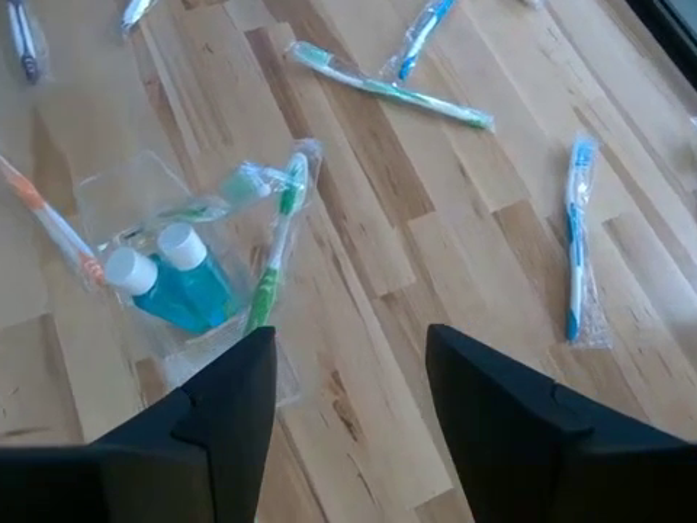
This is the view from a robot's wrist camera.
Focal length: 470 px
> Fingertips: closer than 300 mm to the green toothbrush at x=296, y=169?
yes
